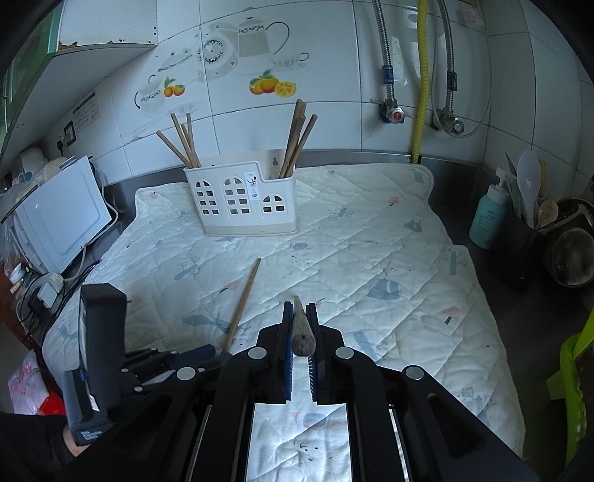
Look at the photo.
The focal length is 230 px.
Looking at this photo, is the spot at pixel 320,442 or the spot at pixel 317,344 farther from where the picture was taken?
spot at pixel 320,442

closer to camera: the spot at pixel 178,294 or the spot at pixel 134,181?
spot at pixel 178,294

Which sits in front relative to the camera, the spot at pixel 128,319 or the spot at pixel 259,122?
spot at pixel 128,319

need distance the spot at pixel 134,181 to the spot at pixel 449,355
Use inches.
32.1

how about the spot at pixel 449,355, is it farther than 3 inches from the camera
(Y/N)
Y

distance the spot at pixel 320,442 and the spot at pixel 259,122
Use inches.
21.6

